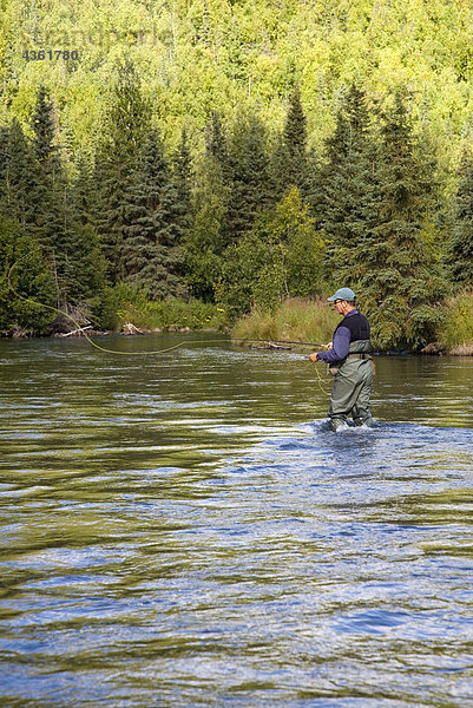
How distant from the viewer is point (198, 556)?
702 cm

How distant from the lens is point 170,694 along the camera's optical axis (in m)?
4.56

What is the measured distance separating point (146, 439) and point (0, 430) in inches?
94.7

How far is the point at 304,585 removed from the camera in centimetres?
625

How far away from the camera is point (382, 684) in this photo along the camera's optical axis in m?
4.65

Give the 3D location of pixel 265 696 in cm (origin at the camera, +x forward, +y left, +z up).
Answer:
(453, -12, -142)

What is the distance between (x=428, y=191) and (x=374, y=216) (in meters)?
3.42

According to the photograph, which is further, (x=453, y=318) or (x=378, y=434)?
(x=453, y=318)

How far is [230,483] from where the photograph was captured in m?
10.1

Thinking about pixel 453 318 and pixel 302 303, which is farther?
pixel 302 303

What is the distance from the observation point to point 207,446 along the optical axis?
13.0 metres

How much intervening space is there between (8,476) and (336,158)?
6441 centimetres

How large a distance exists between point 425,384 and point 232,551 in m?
15.9

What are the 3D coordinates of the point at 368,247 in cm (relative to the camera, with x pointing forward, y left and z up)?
(3738, -453, 366)

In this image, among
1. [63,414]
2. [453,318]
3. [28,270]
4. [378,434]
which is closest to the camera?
[378,434]

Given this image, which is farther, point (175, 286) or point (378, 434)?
point (175, 286)

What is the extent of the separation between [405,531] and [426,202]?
29.5m

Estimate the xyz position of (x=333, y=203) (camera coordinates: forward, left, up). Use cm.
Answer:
(6512, -578, 899)

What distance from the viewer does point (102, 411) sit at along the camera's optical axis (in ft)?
57.6

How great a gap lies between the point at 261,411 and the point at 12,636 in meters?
12.1

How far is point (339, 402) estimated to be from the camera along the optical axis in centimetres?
1366

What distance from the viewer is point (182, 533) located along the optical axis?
7.75 metres

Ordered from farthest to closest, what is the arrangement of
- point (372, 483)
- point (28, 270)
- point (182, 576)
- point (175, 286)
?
1. point (175, 286)
2. point (28, 270)
3. point (372, 483)
4. point (182, 576)
